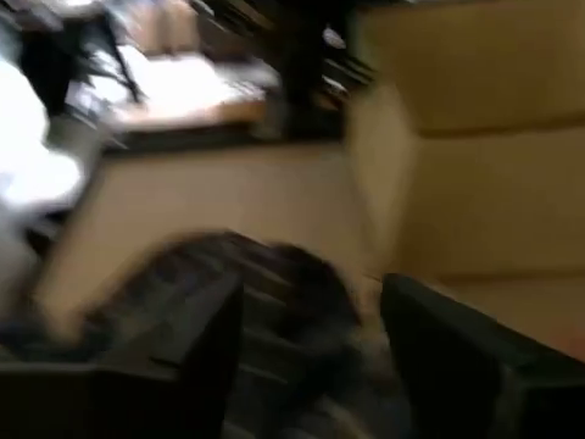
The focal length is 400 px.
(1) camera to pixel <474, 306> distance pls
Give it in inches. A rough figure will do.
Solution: Close to 17 inches.
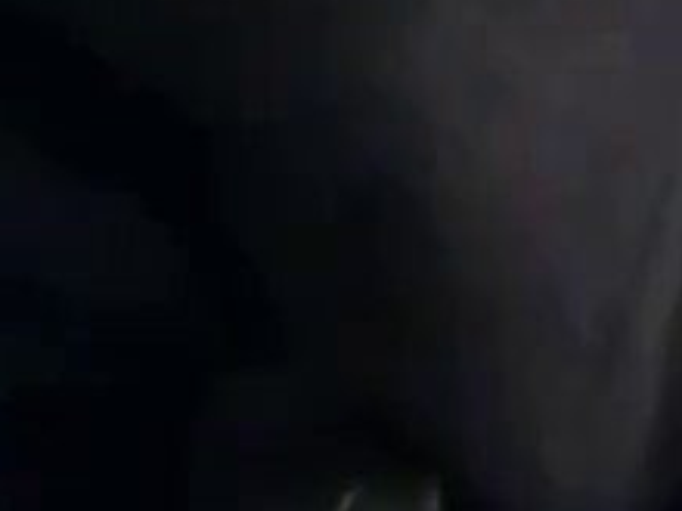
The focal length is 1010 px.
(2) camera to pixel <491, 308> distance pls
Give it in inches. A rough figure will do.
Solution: Close to 3 inches.
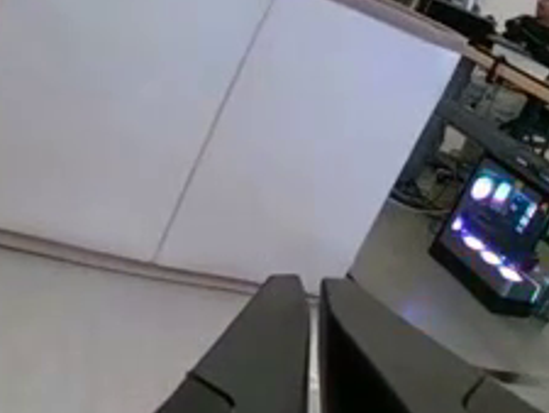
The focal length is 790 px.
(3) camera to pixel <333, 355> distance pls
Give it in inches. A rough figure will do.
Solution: Close to 4 inches.
